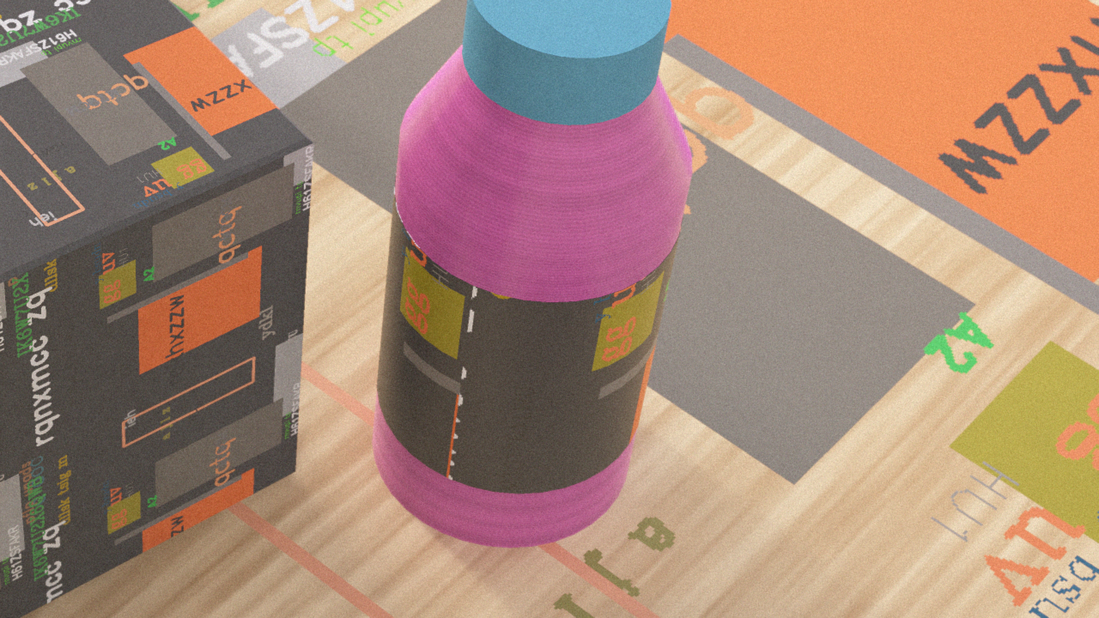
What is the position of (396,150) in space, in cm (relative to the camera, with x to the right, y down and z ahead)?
(-3.1, -3.2, 47.4)

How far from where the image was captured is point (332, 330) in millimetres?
439

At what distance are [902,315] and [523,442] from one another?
103mm

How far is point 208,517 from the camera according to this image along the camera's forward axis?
0.405m

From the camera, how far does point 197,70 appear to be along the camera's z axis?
364mm

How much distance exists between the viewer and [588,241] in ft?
1.172

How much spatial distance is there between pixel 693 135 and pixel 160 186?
0.546ft

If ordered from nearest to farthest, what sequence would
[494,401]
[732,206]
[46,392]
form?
[46,392] < [494,401] < [732,206]

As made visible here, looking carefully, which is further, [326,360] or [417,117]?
[326,360]

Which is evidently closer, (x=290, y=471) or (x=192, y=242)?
(x=192, y=242)

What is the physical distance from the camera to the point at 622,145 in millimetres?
354

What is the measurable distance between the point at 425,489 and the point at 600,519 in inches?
1.29

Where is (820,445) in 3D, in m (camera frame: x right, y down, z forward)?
(0.050, 0.025, 0.433)

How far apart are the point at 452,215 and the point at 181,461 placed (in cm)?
6.7

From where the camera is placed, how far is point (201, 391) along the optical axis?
0.380 m

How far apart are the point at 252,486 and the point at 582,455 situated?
58mm

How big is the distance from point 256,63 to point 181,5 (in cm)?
2.4

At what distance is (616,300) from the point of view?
369mm

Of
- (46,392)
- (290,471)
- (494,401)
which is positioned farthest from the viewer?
(290,471)

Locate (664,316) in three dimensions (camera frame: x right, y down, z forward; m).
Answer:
(0.022, 0.001, 0.451)

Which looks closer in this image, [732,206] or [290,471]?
[290,471]

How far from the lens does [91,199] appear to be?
0.343 metres

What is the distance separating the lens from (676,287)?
45.7 cm
